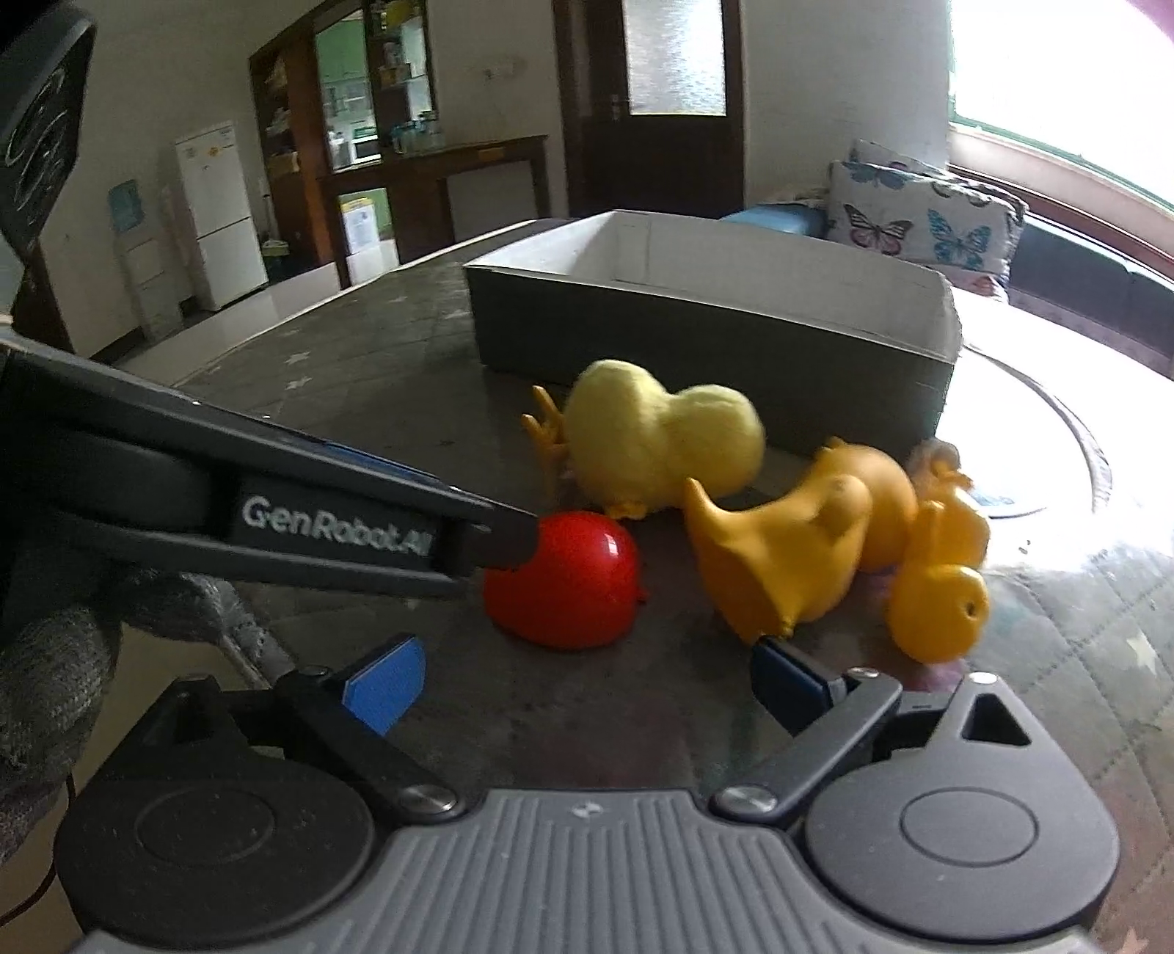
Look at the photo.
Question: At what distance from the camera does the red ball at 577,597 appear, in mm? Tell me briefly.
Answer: In camera coordinates, the red ball at 577,597 has a depth of 179 millimetres.

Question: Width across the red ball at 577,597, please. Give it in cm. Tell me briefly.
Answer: The physical width of the red ball at 577,597 comes out to 5.5 centimetres.

